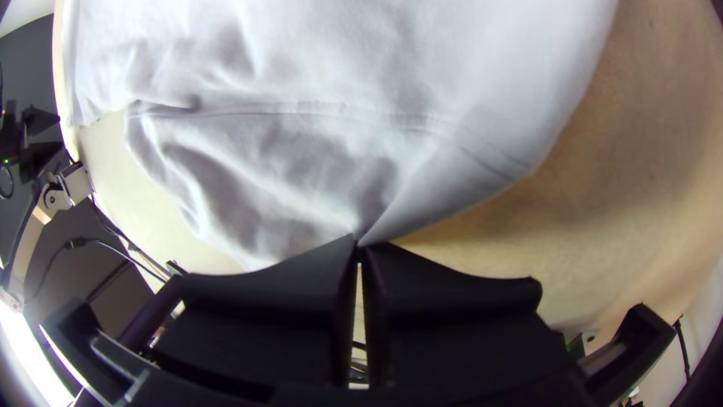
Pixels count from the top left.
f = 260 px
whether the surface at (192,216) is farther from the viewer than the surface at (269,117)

Yes.

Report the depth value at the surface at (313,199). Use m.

0.102 m.

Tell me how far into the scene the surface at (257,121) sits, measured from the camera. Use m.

0.098 m.

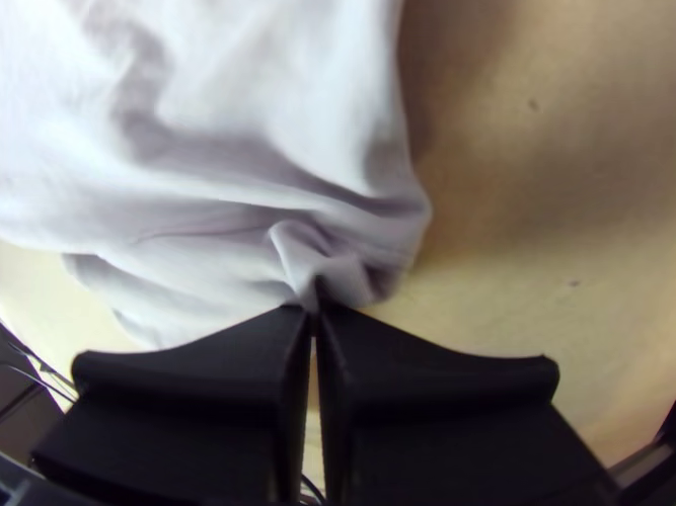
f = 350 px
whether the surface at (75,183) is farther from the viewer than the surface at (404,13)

Yes.

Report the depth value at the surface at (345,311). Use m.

0.091 m.

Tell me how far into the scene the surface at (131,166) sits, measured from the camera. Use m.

0.113 m.

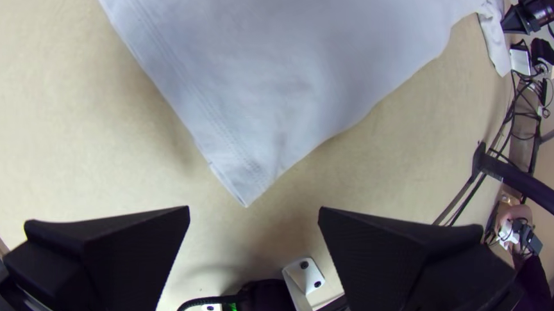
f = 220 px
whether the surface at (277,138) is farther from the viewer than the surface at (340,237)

Yes.

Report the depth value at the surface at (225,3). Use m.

0.104 m.

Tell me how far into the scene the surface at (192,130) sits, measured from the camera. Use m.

0.123 m.

